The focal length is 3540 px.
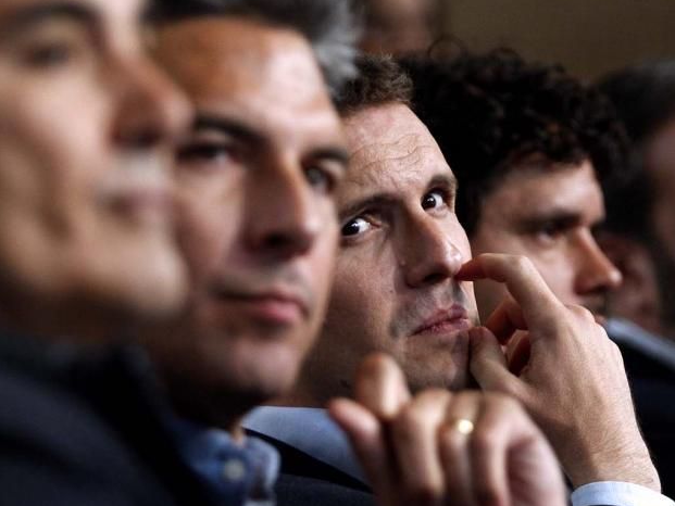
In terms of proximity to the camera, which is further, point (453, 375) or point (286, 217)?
point (453, 375)

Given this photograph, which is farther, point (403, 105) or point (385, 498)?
point (403, 105)

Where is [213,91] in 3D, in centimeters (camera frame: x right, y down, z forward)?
(-10, -13, 295)

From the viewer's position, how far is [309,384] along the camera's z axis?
3997 millimetres

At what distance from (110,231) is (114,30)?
15 cm

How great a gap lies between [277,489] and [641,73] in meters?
2.57

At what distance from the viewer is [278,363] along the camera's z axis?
2.81 meters

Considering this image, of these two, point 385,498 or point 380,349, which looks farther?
point 380,349

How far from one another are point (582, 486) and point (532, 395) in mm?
156

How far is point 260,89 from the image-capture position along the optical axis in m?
2.98

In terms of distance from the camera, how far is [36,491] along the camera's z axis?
1.97m

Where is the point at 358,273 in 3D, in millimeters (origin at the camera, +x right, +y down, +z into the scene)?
(23, 22, 3924)

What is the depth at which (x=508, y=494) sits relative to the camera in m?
2.81

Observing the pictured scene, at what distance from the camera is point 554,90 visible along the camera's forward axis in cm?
489

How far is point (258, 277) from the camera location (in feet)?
9.19

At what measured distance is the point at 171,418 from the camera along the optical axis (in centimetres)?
267

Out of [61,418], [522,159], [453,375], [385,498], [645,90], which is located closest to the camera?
[61,418]

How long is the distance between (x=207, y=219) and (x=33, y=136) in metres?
0.52

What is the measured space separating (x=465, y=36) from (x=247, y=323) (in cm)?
1138

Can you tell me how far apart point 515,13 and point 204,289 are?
12453mm

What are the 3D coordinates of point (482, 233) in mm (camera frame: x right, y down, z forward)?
(196, -26, 4807)

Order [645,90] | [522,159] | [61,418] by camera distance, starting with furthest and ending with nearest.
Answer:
1. [645,90]
2. [522,159]
3. [61,418]

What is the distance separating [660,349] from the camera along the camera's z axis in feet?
18.0
